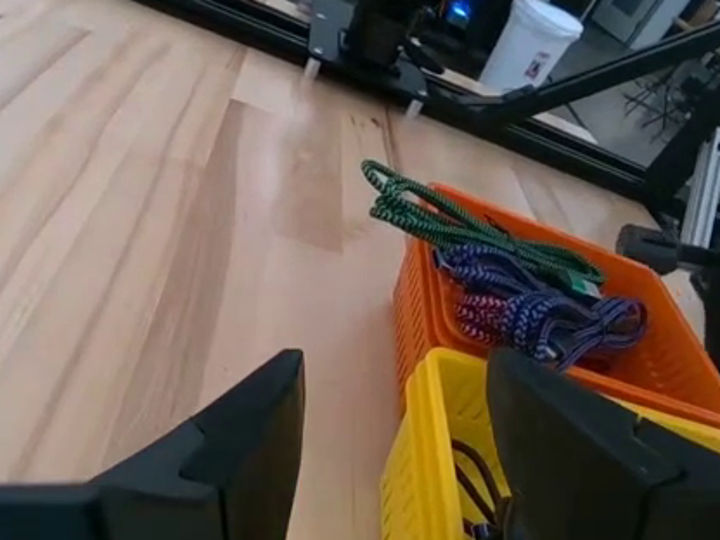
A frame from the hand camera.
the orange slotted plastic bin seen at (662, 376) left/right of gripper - Right
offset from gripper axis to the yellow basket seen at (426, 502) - Right 1.3 cm, down 6.6 cm
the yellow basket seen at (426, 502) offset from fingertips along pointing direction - 4.0 cm
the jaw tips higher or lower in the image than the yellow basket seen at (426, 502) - Higher
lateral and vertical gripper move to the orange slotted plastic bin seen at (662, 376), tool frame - Right 15.1 cm, down 8.9 cm
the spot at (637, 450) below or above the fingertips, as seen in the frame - Below
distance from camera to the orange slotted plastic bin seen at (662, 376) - 28.7 cm
